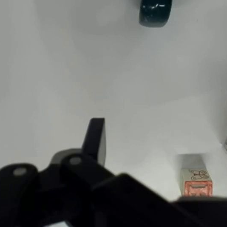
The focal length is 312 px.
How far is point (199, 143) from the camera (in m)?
0.356
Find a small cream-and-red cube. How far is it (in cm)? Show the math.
Location: (196, 185)
Edge pixels: (180, 181), (212, 181)
Size in the image = 212 - 180 = 32 px
Real size ~ 3.3 cm
Distance = focal length * real size / size in the image = 312 * 3.3 / 32 = 32.2 cm
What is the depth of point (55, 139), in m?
0.357
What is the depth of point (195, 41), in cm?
33.1
